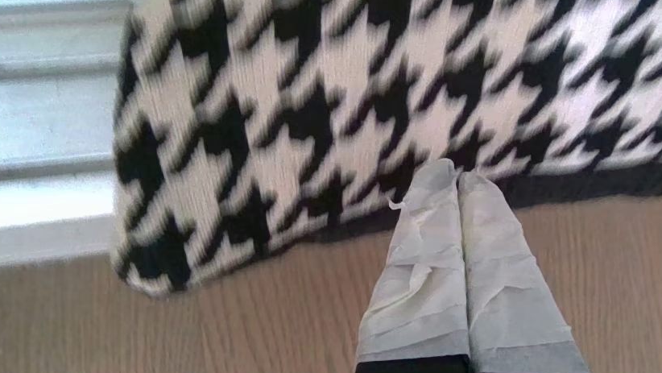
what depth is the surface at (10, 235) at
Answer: 240mm.
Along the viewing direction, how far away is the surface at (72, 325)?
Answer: 290mm.
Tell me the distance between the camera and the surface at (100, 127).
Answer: 232mm.
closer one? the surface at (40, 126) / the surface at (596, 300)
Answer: The surface at (40, 126).
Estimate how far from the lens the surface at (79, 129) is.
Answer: 231mm.
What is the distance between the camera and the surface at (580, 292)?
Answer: 297mm.
